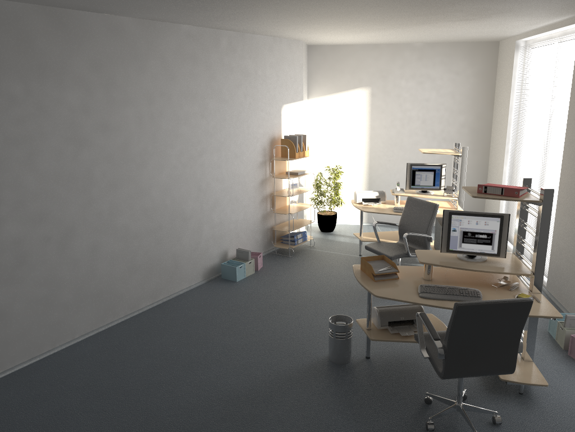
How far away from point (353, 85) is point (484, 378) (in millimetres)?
5402

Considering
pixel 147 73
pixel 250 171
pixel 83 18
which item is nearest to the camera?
pixel 83 18

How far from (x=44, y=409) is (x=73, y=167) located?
203 centimetres

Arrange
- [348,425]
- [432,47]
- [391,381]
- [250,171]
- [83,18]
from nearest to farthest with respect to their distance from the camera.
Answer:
[348,425] → [391,381] → [83,18] → [250,171] → [432,47]

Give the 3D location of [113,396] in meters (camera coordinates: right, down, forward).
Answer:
(-1.36, 1.40, 3.89)

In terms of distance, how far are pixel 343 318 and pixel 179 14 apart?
3169 millimetres

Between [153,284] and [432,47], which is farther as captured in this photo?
[432,47]

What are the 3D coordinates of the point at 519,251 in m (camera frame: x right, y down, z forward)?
(2.01, 0.31, 4.32)

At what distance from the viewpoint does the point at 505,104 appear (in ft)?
24.4

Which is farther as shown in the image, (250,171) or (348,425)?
(250,171)

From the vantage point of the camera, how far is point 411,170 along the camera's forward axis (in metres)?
6.81

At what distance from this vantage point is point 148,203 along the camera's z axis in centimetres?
528

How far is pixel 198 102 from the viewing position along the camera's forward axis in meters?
5.71

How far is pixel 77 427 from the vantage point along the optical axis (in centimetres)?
353

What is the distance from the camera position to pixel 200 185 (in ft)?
19.4

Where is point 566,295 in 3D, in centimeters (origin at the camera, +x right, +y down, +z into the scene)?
(294, 84, 525)

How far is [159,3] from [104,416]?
3224 mm

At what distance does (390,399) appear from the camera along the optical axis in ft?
12.5

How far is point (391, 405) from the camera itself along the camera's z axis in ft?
12.2

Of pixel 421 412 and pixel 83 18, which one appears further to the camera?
pixel 83 18

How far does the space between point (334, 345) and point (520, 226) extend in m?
1.89

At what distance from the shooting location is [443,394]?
12.7 feet

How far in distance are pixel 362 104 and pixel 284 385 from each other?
544 centimetres
